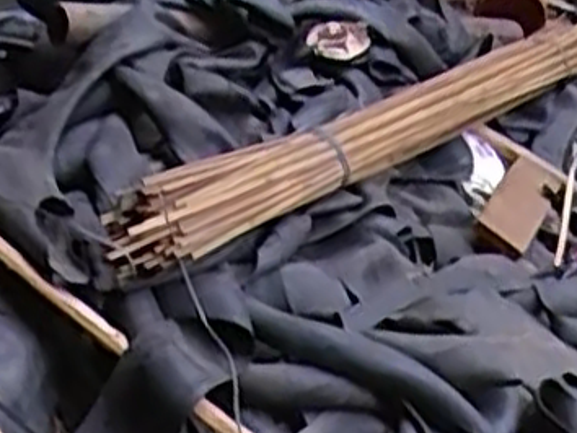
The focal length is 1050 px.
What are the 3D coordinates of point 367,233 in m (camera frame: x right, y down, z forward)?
(0.110, 0.024, 1.464)

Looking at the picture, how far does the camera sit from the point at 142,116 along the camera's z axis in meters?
1.57

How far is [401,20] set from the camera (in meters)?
1.81

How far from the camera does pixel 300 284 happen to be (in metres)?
1.34

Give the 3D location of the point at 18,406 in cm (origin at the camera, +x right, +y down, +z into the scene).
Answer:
(-28.8, 20.2, 116.2)

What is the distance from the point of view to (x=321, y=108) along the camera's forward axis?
1.65m

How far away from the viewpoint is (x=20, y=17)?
1607mm

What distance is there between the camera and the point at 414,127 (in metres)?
1.61

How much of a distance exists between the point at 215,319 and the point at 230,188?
17.1cm

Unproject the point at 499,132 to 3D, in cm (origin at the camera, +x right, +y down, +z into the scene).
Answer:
(37.2, -14.7, 182.7)

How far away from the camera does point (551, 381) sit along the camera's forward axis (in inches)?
51.58

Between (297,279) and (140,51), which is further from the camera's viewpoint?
(140,51)

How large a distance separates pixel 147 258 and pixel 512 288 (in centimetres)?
55.6

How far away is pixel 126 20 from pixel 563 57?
809mm

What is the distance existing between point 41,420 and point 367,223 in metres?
0.52

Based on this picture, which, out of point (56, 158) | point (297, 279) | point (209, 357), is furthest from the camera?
point (56, 158)

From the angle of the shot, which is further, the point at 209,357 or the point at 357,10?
the point at 357,10

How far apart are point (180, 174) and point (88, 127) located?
267mm

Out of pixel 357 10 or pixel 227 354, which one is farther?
pixel 357 10

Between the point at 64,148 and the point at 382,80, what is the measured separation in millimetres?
579

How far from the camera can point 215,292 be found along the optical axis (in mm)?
1276

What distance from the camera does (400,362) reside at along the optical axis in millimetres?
1263

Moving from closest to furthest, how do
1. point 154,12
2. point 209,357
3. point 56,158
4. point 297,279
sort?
point 209,357
point 297,279
point 56,158
point 154,12
